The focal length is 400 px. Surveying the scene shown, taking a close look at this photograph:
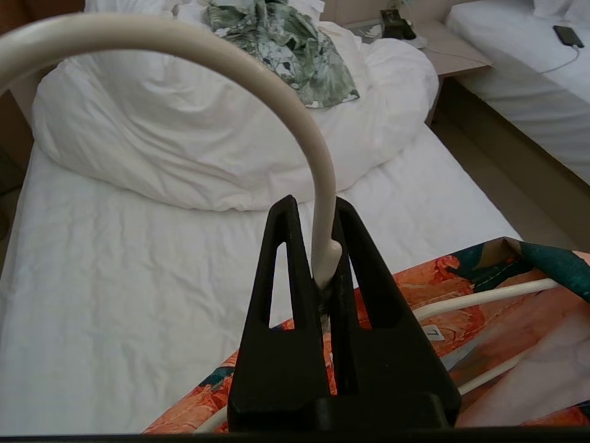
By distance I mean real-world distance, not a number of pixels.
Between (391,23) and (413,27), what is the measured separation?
18.4 centimetres

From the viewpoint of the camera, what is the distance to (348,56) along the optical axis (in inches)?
39.97

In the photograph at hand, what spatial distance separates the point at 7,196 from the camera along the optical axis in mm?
1857

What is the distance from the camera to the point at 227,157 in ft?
3.010

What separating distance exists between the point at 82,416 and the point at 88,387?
0.161 ft

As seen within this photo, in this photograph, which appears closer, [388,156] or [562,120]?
[388,156]

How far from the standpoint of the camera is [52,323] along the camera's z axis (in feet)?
2.575

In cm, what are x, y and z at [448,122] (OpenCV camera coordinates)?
(84.2, -54.4, 225.4)

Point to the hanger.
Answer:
(189, 45)

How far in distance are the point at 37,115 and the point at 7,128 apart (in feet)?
2.842

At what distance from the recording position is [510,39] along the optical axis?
165.1cm

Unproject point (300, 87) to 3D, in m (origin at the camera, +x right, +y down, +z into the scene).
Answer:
(0.011, -0.292, 0.880)

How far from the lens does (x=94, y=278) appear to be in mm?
862

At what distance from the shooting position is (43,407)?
0.676m

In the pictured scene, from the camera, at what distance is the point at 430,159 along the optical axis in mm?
1124

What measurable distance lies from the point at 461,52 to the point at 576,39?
405mm

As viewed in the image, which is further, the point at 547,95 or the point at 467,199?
the point at 547,95

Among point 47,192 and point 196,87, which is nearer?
point 196,87
